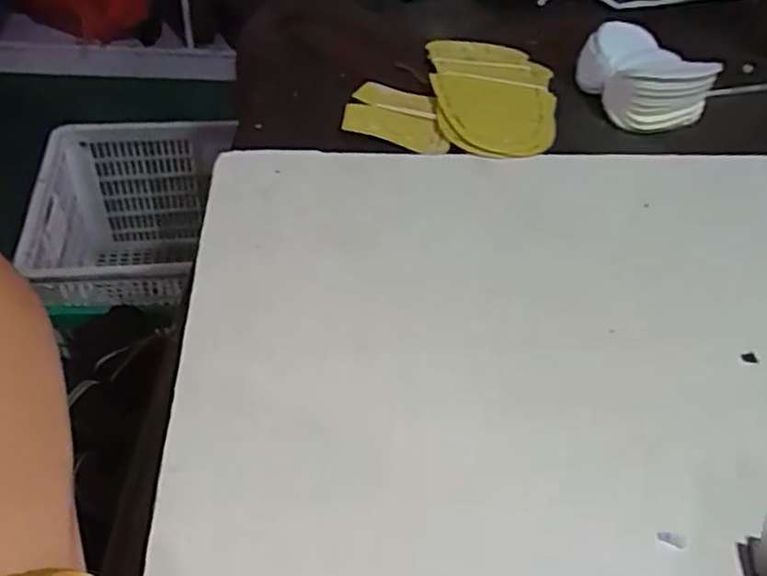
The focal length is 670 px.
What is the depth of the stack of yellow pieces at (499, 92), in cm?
54.8
